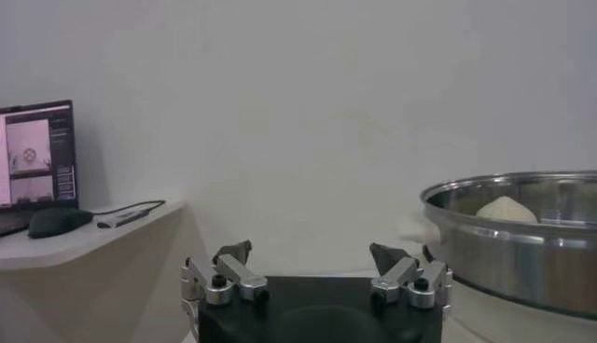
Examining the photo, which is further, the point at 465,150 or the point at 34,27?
the point at 34,27

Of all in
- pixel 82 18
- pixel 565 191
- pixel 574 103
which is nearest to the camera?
pixel 565 191

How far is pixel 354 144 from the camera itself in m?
0.669

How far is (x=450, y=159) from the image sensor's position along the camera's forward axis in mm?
649

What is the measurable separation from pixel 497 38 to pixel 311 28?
0.382m

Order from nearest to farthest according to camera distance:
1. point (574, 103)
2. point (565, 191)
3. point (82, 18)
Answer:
point (565, 191) < point (574, 103) < point (82, 18)

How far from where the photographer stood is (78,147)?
2.426 ft

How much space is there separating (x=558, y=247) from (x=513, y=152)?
1.532 ft

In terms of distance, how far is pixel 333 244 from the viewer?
0.698 meters

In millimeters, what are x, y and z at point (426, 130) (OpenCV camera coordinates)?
(269, -89, 650)

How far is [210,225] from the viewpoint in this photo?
28.56 inches

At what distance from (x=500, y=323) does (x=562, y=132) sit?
0.519 m

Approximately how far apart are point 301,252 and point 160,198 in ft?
1.176

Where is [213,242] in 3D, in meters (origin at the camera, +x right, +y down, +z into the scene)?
(-0.207, 0.166, 0.730)

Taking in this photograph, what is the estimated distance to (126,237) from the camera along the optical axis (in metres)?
0.749

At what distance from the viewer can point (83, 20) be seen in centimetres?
70.9

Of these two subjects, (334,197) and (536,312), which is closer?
(536,312)

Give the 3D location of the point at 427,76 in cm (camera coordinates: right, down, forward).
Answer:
(26.7, -20.1, 63.9)

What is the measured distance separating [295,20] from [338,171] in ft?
1.102

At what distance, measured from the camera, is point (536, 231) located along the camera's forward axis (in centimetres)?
24.8

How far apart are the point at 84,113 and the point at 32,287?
488 mm

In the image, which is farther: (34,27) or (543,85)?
(34,27)

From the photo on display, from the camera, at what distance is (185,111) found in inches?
27.60
